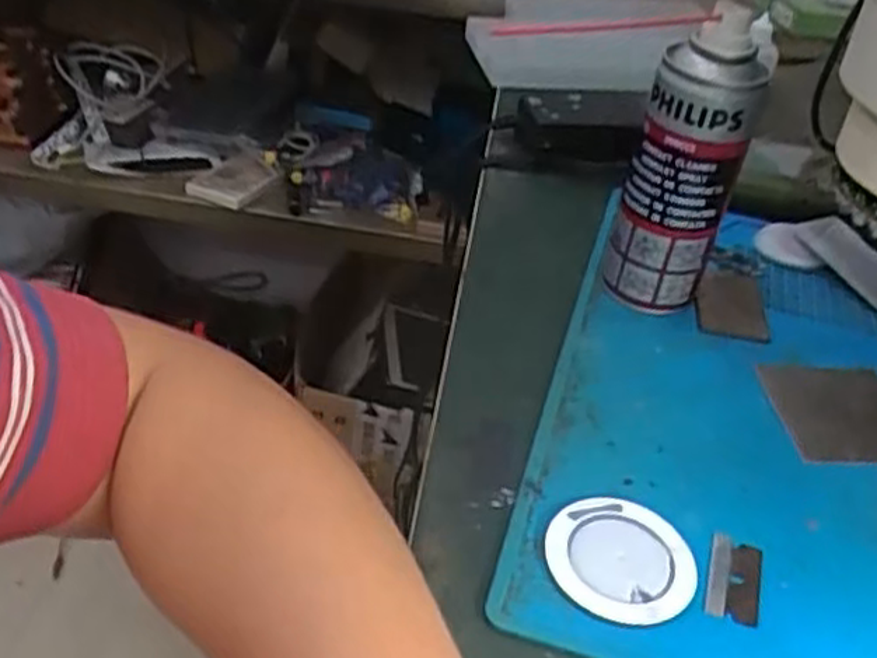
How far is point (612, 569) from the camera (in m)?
0.340
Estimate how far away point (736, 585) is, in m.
0.343
